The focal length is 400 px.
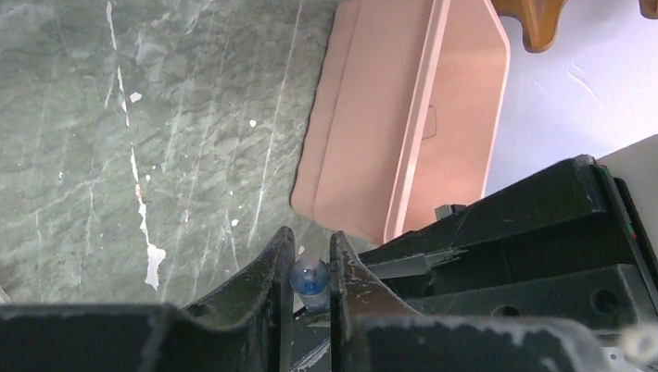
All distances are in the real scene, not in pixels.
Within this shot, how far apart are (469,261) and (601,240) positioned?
4.9cm

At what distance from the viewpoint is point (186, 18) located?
1.021 feet

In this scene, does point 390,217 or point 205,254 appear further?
point 205,254

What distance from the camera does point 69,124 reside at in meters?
0.259

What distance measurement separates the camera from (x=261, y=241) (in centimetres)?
40.8

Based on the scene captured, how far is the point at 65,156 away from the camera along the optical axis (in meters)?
0.259

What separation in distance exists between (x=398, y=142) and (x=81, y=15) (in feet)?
0.808

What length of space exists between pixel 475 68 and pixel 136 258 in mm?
451

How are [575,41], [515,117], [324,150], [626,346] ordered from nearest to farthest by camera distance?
[626,346] → [324,150] → [575,41] → [515,117]

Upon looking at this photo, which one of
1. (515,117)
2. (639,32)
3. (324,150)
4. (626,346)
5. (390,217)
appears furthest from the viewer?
(515,117)

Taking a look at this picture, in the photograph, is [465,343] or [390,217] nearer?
[465,343]

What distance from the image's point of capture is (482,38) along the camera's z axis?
480 mm

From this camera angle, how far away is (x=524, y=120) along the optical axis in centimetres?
72.6

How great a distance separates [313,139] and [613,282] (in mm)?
323

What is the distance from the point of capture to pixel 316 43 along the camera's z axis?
1.416 ft

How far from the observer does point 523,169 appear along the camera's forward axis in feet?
2.447

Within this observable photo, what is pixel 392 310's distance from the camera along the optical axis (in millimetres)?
73

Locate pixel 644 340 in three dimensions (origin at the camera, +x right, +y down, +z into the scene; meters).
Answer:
(0.108, 0.053, 0.135)

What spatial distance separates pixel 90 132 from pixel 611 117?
28.70 inches

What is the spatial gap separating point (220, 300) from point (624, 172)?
0.512 feet

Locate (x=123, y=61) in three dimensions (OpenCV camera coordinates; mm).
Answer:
(-144, -87, 279)

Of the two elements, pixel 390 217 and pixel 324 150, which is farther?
pixel 324 150

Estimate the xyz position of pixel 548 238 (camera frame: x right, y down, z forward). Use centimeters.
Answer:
(8.5, 2.0, 15.4)
